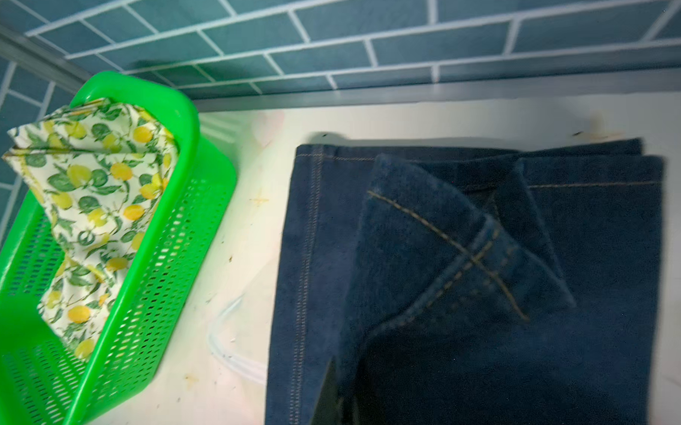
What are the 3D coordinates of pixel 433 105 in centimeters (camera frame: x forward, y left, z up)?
(26.4, -9.6, 10.2)

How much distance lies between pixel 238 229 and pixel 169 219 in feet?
0.297

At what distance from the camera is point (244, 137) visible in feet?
1.158

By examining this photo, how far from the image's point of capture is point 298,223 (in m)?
0.278

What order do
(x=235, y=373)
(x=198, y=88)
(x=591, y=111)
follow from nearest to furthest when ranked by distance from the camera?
(x=591, y=111), (x=235, y=373), (x=198, y=88)

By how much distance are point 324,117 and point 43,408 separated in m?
0.444

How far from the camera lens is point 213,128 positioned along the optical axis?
0.381 meters

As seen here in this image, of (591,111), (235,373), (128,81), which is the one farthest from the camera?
(128,81)

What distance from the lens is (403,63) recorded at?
27.3 centimetres

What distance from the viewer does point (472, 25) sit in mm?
218

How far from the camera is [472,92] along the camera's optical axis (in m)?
0.266

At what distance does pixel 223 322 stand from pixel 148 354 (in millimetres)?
91

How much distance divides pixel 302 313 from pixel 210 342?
0.454 feet

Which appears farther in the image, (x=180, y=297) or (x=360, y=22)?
(x=180, y=297)

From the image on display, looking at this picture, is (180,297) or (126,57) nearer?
(180,297)

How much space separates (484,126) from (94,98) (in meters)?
0.477

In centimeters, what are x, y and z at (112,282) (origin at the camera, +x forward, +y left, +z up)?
(32.4, 29.2, -8.5)

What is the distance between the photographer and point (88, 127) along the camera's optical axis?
33.1 centimetres

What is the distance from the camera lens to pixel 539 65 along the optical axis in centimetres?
23.8

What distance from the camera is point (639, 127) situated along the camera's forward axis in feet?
0.649

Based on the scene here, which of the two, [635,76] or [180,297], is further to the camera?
[180,297]

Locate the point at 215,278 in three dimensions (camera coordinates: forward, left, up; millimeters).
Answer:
(320, 159, -79)

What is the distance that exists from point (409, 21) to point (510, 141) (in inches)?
5.28
